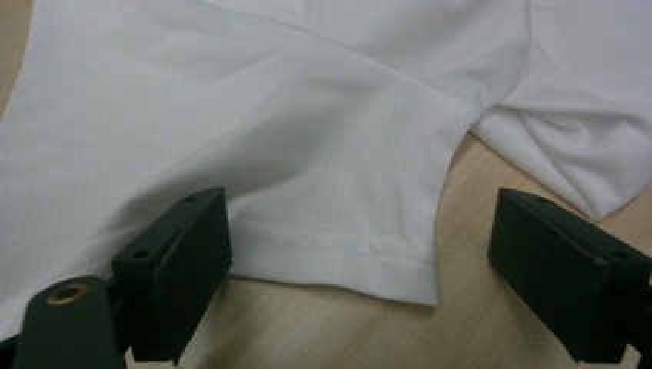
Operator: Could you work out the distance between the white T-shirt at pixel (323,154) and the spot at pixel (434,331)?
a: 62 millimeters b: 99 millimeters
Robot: a: 62 millimeters
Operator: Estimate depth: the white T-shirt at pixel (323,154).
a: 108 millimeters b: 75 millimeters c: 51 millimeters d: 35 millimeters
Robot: a: 108 millimeters
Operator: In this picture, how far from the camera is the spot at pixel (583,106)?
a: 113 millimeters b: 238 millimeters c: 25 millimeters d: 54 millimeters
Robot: a: 113 millimeters
